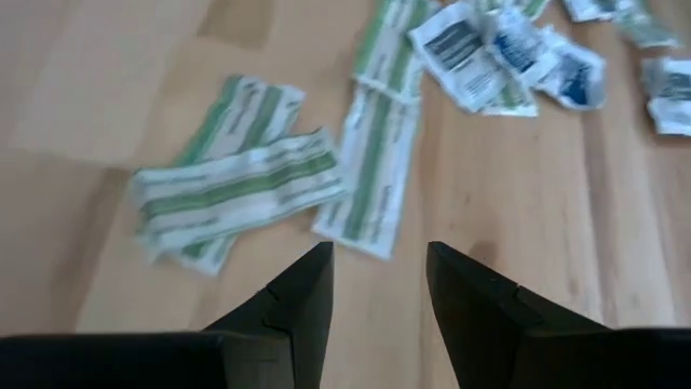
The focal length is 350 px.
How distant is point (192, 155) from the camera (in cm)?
14.0

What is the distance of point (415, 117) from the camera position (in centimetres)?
17.2

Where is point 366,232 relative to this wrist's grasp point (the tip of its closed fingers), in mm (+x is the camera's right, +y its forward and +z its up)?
(-4, 38, 3)

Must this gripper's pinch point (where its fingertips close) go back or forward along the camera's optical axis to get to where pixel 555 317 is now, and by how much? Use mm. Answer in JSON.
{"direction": "back", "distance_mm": 49}

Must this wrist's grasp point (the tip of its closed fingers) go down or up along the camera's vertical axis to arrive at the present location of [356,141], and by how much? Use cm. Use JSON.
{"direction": "up", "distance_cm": 4.3}

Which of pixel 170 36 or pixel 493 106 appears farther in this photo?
pixel 493 106

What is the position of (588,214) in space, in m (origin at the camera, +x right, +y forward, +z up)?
(0.123, 0.179, -0.010)

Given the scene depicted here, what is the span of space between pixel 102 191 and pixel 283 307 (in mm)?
104

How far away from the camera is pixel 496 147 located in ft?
0.587

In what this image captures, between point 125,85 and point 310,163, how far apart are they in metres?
0.082

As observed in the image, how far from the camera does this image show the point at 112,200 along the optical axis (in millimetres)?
128

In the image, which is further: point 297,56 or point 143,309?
point 297,56

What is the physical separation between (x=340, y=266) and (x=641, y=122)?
207 mm

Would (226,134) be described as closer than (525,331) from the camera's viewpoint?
No

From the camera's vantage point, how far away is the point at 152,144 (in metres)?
0.138

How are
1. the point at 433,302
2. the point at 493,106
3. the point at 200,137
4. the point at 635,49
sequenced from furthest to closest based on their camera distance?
the point at 635,49, the point at 493,106, the point at 200,137, the point at 433,302

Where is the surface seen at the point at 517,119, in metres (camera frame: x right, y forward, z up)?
(0.090, 0.189, 0.041)

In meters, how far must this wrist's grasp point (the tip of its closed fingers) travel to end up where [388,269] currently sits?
0.039

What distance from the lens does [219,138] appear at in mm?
144

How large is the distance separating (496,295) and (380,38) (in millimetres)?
151

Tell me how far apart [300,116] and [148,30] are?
0.077 m

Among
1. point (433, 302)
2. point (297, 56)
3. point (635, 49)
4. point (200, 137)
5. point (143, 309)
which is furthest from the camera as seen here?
point (635, 49)

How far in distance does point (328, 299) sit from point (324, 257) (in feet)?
0.036

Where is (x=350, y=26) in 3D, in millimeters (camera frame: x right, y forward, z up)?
(0, 179, 87)

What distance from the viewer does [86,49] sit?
5.65 inches

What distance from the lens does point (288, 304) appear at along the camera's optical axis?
0.218 feet

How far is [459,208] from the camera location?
163 millimetres
